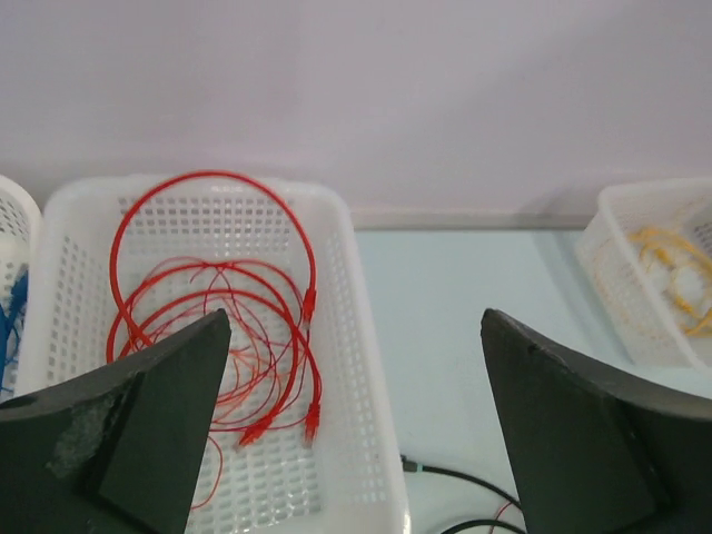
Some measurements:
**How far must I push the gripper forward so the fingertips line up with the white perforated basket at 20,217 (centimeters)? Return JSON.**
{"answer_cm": 20.2}

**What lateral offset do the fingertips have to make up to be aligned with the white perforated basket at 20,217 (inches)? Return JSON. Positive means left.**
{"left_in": 11.9}

